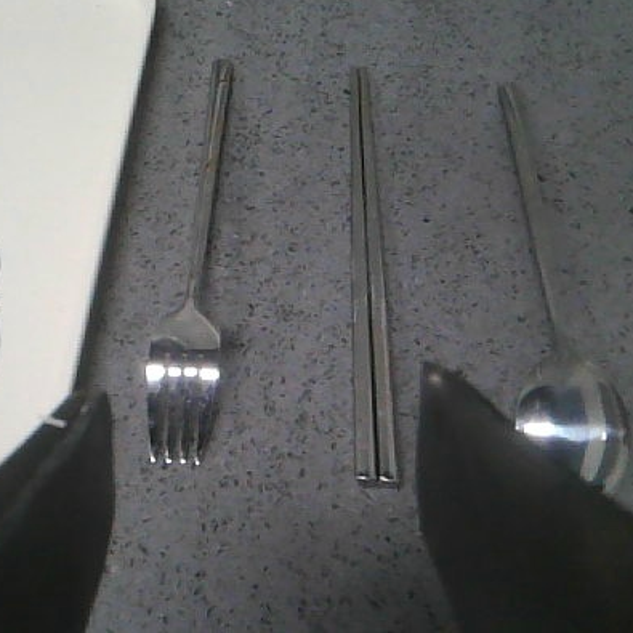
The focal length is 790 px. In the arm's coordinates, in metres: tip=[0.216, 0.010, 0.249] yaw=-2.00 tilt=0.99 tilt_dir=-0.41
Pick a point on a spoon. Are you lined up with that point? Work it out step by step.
Spoon: at (571, 409)
Going straight down, the gripper lands at: (290, 629)
Error right in the picture: about 0.097 m
Error up in the picture: about 0.066 m
Picture right, in the arm's axes = (cos(yaw), sin(yaw)) = (cos(-2.00), sin(-2.00)) = (-0.416, -0.909)
Picture up, in the arm's axes = (-sin(yaw), cos(yaw)) = (0.909, -0.416)
Move = error right * picture right + error up * picture up = 0.097 * (-0.416, -0.909) + 0.066 * (0.909, -0.416) = (0.020, -0.116) m
Goal = tip + move = (0.216, 0.010) + (0.020, -0.116) = (0.236, -0.106) m
Distance to move = sqrt(0.020^2 + (-0.116)^2) = 0.118 m
Lined up (within 0.02 m)? 0.118 >= 0.02, so no
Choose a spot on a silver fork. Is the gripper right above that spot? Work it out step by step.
Silver fork: at (183, 369)
Going straight down, the gripper lands at: (290, 629)
Error right in the picture: about -0.034 m
Error up in the picture: about 0.079 m
Picture right, in the arm's axes = (cos(yaw), sin(yaw)) = (cos(-2.00), sin(-2.00)) = (-0.416, -0.909)
Picture up, in the arm's axes = (-sin(yaw), cos(yaw)) = (0.909, -0.416)
Move = error right * picture right + error up * picture up = -0.034 * (-0.416, -0.909) + 0.079 * (0.909, -0.416) = (0.086, -0.002) m
Goal = tip + move = (0.216, 0.010) + (0.086, -0.002) = (0.302, 0.008) m
Distance to move = sqrt(0.086^2 + (-0.002)^2) = 0.086 m
Lined up (within 0.02 m)? 0.086 >= 0.02, so no
